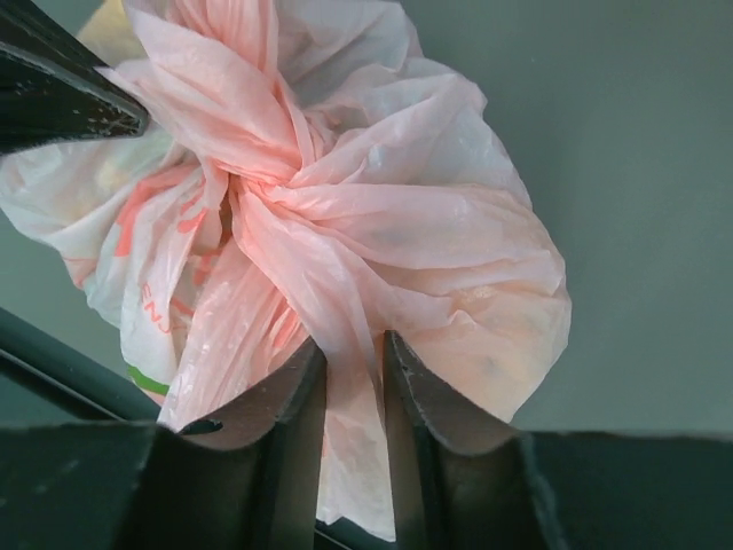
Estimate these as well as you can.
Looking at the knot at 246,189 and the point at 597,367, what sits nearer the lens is the knot at 246,189.
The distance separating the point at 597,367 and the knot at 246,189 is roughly 9.5 inches.
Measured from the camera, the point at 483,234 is 6.0 inches away.
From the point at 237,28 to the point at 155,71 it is 1.1 inches.
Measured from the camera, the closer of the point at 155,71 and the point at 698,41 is the point at 155,71.
